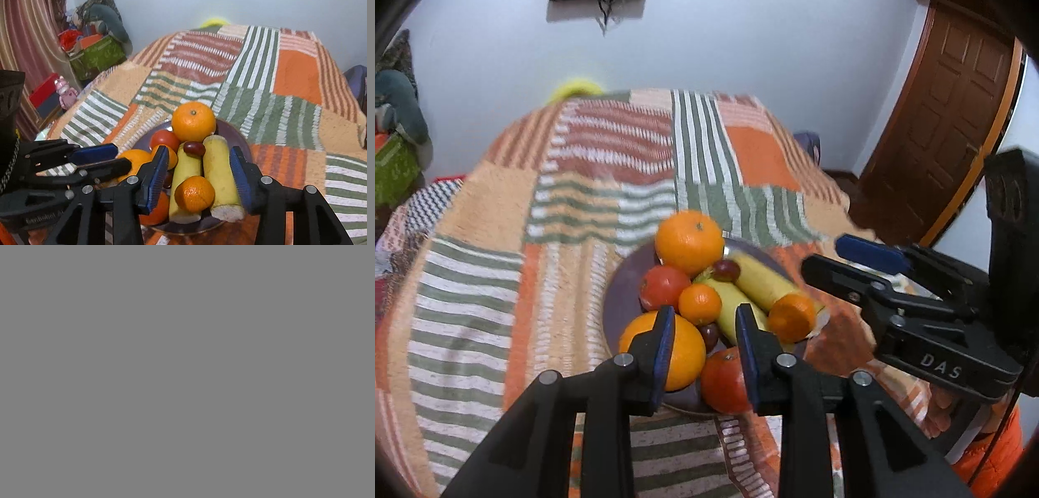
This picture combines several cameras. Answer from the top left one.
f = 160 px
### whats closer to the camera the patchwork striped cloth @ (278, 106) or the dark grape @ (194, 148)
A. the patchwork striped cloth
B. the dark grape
B

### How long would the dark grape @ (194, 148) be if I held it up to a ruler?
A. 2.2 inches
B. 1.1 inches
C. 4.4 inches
B

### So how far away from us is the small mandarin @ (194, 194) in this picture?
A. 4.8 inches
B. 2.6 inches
A

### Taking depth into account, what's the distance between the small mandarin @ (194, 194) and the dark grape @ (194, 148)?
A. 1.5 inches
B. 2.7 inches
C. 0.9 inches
B

